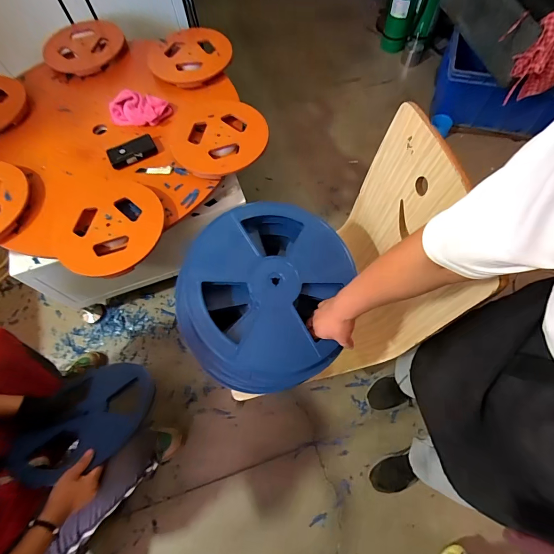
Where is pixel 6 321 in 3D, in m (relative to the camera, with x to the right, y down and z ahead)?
(-1.008, 0.167, 1.248)

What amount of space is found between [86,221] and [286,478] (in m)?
0.937

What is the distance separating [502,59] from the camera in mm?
1130

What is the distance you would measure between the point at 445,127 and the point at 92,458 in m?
1.682

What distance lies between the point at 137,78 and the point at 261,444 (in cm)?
120.8

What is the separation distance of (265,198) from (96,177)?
722 millimetres

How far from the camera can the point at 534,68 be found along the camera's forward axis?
1119 millimetres

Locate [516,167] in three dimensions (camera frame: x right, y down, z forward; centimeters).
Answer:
(19.0, -8.7, 26.6)

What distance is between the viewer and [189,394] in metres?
1.141

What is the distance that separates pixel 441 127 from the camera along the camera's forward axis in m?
1.457

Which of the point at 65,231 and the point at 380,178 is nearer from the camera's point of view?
the point at 380,178

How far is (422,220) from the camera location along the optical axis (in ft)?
1.930

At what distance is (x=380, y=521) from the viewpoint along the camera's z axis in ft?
3.223

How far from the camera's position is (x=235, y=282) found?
2.004 ft

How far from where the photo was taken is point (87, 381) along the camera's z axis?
873mm

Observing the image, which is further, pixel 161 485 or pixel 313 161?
pixel 313 161

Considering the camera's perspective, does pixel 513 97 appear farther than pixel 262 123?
Yes

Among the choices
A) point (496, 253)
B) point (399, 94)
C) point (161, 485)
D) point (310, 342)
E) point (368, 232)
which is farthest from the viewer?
point (399, 94)

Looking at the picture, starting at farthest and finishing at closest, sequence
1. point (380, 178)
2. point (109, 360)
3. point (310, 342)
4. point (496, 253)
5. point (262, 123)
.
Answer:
point (109, 360) → point (262, 123) → point (380, 178) → point (310, 342) → point (496, 253)

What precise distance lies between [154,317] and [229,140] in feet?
2.298

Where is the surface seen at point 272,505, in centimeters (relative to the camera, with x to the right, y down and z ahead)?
(-1.3, 68.9, 101.2)

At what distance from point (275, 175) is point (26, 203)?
892 mm

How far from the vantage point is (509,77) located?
1.170 metres
